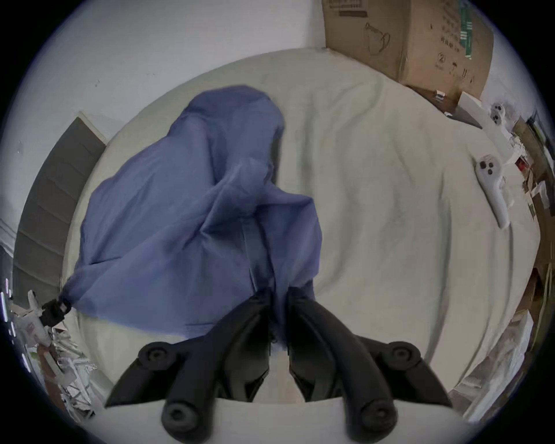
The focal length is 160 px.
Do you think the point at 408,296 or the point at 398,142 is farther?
the point at 398,142

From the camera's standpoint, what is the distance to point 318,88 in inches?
9.68

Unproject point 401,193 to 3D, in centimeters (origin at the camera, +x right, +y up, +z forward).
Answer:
(13.2, 3.0, 14.1)

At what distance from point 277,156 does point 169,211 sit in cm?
15.9

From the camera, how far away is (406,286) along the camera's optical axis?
0.109 metres

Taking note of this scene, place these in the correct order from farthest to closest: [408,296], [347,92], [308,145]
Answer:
1. [347,92]
2. [308,145]
3. [408,296]

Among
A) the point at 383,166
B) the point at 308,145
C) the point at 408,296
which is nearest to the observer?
the point at 408,296

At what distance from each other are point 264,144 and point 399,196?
171mm

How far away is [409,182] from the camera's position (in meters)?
0.144

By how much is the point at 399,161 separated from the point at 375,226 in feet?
0.326

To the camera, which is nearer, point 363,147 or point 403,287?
point 403,287

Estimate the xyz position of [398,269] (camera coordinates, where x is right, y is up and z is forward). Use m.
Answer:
(0.108, -0.042, 0.116)

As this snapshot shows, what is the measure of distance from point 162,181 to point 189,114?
148mm

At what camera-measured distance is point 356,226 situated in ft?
0.453

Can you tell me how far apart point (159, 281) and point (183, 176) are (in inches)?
5.70

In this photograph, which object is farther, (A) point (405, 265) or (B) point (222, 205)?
(B) point (222, 205)

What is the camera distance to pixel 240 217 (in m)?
0.163

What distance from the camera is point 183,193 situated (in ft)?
0.642

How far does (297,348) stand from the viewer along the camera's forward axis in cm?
7.4

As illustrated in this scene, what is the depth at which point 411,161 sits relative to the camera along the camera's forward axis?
153 millimetres

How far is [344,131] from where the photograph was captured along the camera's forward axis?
0.606ft

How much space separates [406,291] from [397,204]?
0.085 meters

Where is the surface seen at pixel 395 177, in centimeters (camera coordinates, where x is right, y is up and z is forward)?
(13.2, 5.1, 14.9)
